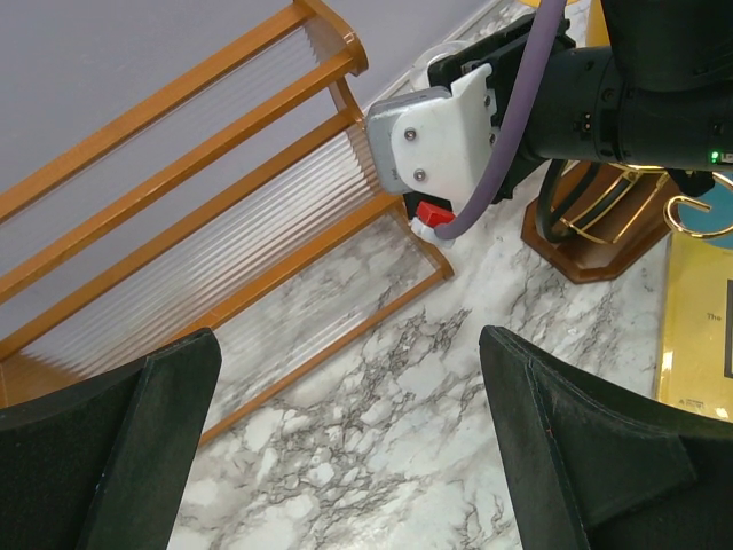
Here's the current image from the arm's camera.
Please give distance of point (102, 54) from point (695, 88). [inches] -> Best guess: 20.2 inches.
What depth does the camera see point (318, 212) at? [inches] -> Approximately 24.5 inches.
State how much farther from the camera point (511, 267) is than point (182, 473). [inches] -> Roughly 17.3 inches farther from the camera.
